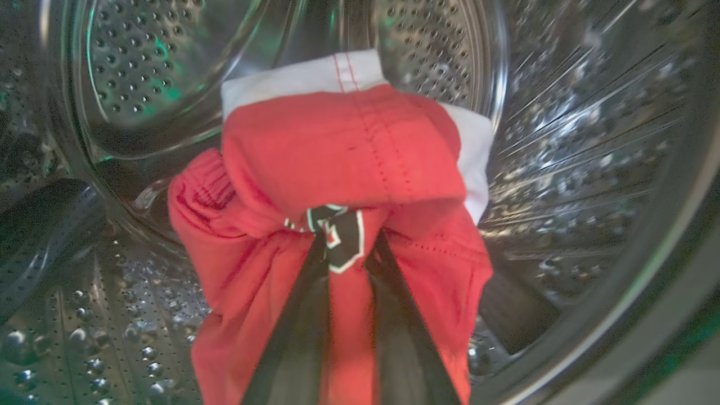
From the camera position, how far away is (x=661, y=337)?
0.10 m

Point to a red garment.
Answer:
[337,151]

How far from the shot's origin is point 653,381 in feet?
0.31
